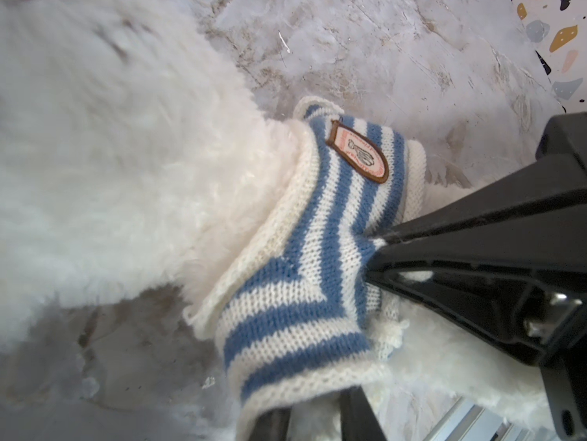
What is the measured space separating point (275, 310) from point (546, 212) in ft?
0.296

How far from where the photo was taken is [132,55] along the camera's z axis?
6.9 centimetres

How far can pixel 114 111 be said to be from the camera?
0.068 metres

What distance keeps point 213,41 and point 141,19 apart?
0.152 m

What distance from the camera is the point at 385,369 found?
0.260 ft

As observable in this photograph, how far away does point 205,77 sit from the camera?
87 millimetres

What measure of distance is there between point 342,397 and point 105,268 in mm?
77

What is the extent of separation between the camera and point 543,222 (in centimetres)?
7.5

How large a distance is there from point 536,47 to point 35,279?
0.748 metres

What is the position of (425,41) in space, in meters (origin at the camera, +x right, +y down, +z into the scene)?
(0.158, -0.196, 0.312)

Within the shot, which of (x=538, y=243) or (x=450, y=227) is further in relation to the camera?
(x=450, y=227)

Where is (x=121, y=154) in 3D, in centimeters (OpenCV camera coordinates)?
(-4.2, -1.5, 7.1)

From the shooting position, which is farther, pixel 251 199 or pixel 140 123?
pixel 251 199

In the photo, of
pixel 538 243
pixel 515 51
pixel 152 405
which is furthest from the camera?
pixel 515 51

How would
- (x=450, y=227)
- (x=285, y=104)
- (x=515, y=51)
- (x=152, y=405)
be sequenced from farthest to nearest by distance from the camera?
(x=515, y=51)
(x=285, y=104)
(x=152, y=405)
(x=450, y=227)

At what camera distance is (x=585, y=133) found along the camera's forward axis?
3.42 inches

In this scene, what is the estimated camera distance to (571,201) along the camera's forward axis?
0.253ft

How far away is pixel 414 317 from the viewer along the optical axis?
116mm

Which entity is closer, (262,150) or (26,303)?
(26,303)

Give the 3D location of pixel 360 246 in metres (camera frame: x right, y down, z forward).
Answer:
(0.028, 0.011, 0.106)

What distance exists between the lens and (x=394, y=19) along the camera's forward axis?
300 mm

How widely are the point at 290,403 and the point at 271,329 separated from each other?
0.020 m
